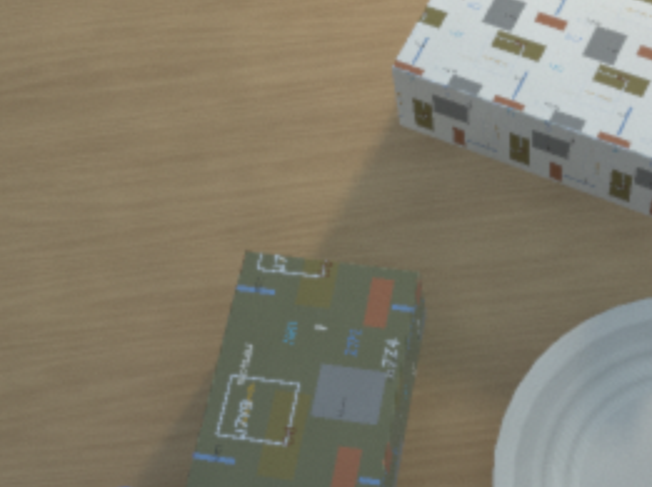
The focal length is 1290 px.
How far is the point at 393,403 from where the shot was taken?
65.5 centimetres

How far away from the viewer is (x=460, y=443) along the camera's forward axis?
69.9 cm

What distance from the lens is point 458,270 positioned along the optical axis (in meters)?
0.746

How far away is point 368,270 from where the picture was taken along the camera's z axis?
0.691 m

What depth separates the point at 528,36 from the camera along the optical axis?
73.8cm

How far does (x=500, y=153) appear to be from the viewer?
76.6 centimetres

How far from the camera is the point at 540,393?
0.684 meters

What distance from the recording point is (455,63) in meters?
0.736
